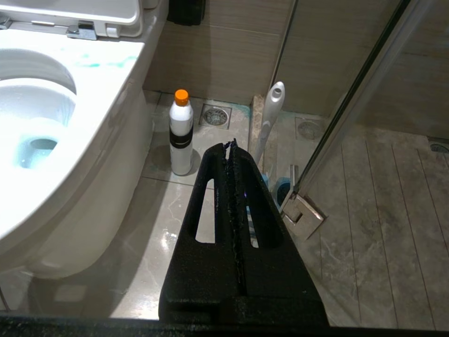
Relative to the camera, the cleaner bottle sits at a depth of seventy-four centimetres.
The camera is separated from the toilet brush by forty-nine centimetres.
The width across the cleaner bottle works out to six centimetres.
The distance between the lens and the toilet bowl is thirty-six centimetres.
